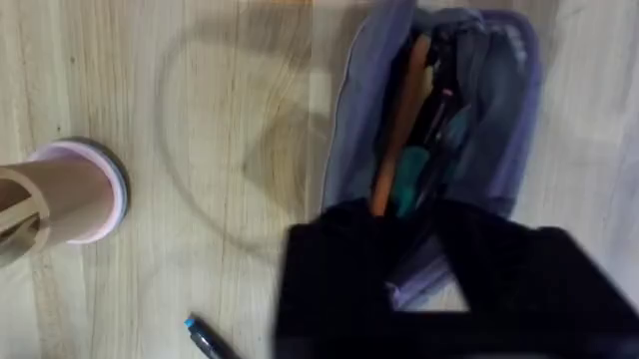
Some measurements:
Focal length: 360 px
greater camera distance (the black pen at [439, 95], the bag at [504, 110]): The black pen.
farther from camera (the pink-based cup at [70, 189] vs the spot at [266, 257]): The spot at [266, 257].
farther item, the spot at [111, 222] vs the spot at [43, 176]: The spot at [111, 222].
